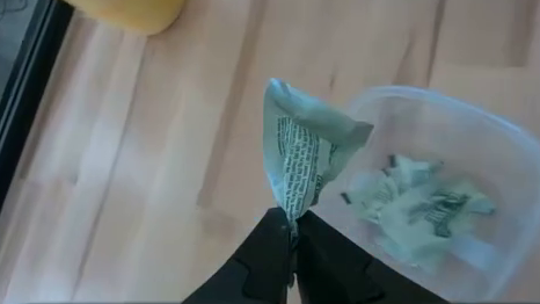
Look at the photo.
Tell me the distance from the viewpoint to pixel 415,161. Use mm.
Estimated at 190 mm.
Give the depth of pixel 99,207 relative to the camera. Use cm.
29.4 cm or so.
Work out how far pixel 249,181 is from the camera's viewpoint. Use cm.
Around 24.1 cm.
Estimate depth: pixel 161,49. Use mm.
313 mm from the camera.
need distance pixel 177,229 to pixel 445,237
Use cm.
It's about 17.0 cm.
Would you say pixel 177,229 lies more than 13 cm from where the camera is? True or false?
True
